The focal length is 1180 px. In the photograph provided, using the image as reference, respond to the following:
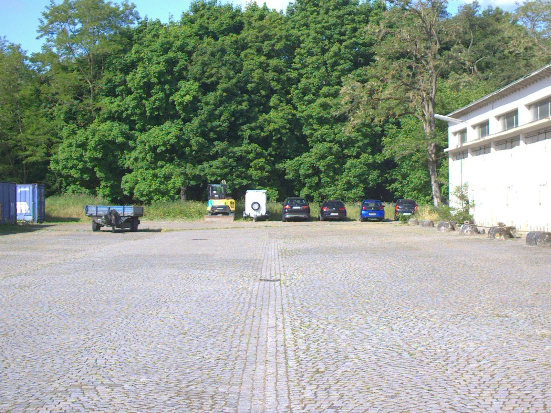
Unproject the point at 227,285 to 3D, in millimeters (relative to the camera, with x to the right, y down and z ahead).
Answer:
(-942, 1529, 23057)

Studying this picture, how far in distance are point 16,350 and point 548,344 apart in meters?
5.50

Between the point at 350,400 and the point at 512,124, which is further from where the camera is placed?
the point at 512,124

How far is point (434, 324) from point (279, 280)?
10.7m

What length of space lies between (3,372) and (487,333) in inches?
209

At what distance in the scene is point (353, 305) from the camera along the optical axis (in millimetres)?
17383

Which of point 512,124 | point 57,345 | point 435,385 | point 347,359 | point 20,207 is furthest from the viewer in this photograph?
point 20,207

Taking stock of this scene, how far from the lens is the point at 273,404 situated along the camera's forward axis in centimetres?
917

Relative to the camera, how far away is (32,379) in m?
10.4

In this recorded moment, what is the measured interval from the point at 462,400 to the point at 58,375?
3837 millimetres

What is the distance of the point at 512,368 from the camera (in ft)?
33.9

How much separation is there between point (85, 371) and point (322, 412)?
2989mm

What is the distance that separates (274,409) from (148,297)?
1103 centimetres

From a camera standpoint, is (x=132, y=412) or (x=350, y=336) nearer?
(x=132, y=412)

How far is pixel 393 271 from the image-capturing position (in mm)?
25253

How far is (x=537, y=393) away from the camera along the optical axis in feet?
29.4

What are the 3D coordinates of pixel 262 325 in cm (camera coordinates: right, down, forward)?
(-16, 152, 1517)

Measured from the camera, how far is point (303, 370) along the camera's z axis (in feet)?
35.7

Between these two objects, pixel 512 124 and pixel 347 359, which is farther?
pixel 512 124

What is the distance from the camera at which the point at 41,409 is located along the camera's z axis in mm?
8794

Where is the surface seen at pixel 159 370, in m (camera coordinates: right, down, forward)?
(-1.08, 1.52, 11.00)

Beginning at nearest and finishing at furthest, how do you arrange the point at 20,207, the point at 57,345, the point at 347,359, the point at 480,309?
1. the point at 347,359
2. the point at 57,345
3. the point at 480,309
4. the point at 20,207

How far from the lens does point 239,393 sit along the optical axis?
31.9ft
